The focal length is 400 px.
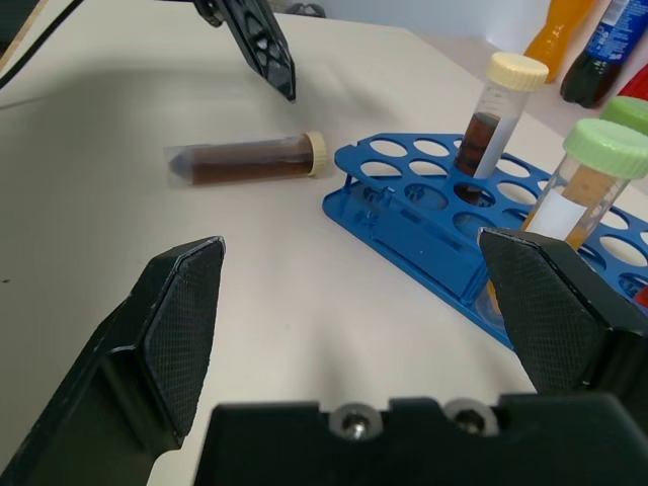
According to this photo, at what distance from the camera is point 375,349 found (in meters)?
0.206

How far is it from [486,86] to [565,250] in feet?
0.674

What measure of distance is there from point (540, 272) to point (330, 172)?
0.262 metres

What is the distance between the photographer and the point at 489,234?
0.098 meters

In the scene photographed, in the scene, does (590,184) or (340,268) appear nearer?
(590,184)

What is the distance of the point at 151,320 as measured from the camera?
0.210 feet

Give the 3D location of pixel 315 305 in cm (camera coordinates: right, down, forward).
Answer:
(-0.2, 3.5, 22.2)

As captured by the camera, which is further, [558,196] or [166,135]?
[166,135]

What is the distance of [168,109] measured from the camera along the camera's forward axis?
35.4 cm

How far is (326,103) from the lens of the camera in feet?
1.406

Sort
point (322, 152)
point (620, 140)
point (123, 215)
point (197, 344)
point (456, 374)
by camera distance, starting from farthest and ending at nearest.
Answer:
point (322, 152)
point (123, 215)
point (456, 374)
point (620, 140)
point (197, 344)

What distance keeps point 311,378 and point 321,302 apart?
0.157ft

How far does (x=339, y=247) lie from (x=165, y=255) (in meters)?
0.188

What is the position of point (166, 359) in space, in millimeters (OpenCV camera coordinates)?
(-26, 20, 67)

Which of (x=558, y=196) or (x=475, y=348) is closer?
(x=558, y=196)

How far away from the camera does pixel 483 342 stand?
224 millimetres

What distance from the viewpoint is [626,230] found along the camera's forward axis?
260 millimetres

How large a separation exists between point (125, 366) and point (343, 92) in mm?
448

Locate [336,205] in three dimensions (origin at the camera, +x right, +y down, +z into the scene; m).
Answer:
(0.012, -0.027, 0.292)

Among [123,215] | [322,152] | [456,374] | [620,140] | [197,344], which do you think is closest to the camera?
[197,344]

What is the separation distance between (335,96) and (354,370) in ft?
1.114

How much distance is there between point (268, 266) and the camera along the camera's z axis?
0.237m

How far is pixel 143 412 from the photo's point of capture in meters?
0.064
